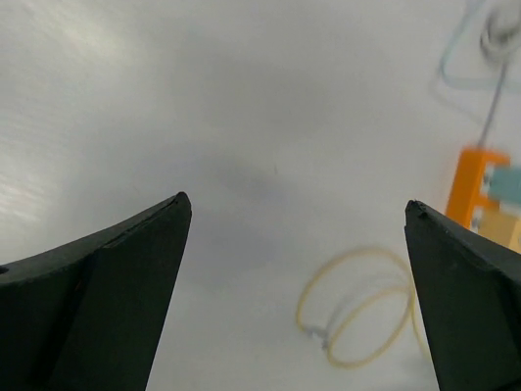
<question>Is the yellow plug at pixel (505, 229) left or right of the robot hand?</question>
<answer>Right, judging by the image.</answer>
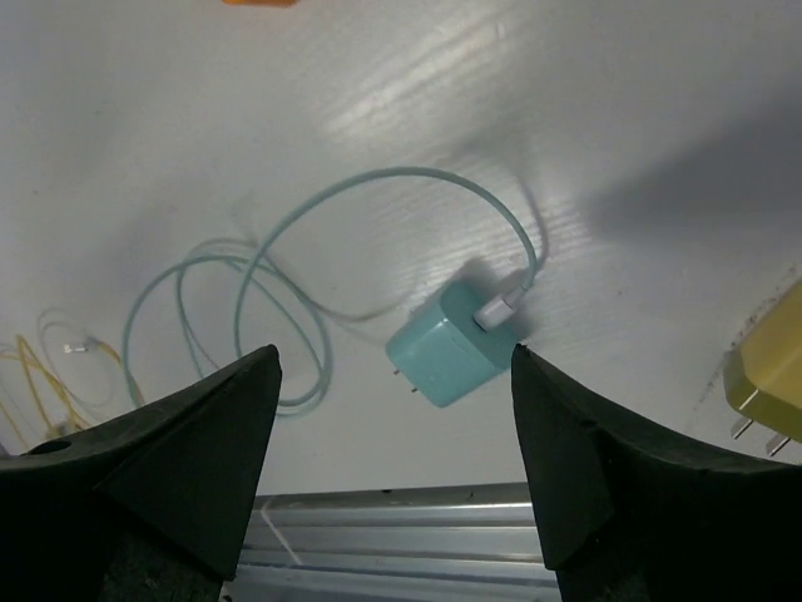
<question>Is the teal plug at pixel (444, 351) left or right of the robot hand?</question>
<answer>Right, judging by the image.</answer>
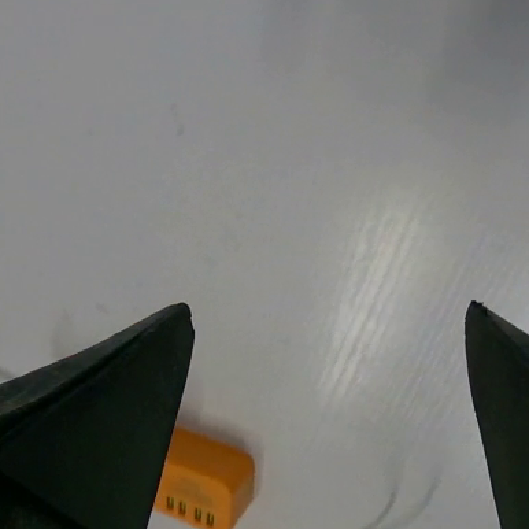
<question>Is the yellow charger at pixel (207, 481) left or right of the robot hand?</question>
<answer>Left, judging by the image.</answer>
